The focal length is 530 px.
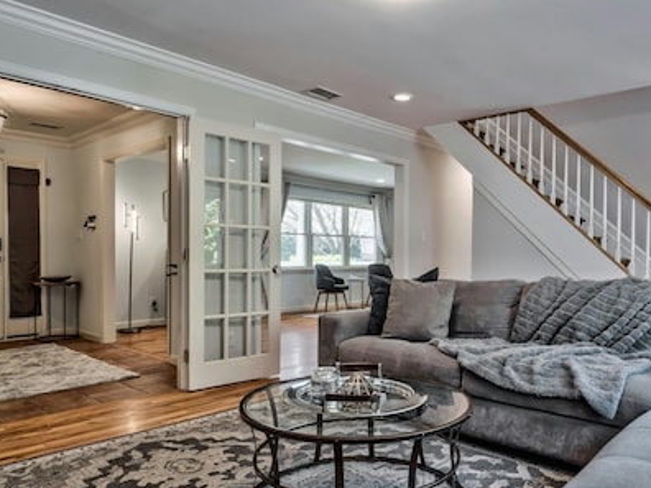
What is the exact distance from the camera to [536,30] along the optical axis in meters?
3.10

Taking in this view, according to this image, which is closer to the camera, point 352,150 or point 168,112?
point 168,112

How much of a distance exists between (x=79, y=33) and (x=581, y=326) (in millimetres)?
3472

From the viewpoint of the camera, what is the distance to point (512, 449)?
249 cm

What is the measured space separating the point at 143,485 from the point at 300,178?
296 inches

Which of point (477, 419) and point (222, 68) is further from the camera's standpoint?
point (222, 68)

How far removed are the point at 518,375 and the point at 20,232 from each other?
621 cm

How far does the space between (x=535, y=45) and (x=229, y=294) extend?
9.54ft

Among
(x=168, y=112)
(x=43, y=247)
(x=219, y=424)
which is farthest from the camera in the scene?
(x=43, y=247)

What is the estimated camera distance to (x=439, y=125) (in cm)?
553

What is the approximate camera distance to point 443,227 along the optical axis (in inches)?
251

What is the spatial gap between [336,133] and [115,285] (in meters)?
3.42

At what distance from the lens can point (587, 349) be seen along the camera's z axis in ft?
8.26

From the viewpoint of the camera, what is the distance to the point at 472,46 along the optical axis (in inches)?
134

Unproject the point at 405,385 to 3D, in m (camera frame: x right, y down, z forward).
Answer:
(0.35, 0.60, 2.20)

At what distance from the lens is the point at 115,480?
7.92 feet

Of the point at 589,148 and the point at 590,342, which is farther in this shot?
the point at 589,148

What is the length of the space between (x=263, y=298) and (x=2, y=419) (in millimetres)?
1906

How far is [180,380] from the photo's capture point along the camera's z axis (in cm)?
415

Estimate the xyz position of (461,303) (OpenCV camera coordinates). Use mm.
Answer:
(930, 404, 3475)

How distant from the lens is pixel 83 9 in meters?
3.24

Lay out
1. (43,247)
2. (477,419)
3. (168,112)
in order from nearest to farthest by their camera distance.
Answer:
(477,419) < (168,112) < (43,247)

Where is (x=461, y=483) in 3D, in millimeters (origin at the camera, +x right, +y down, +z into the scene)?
(581, 1023, 2155)
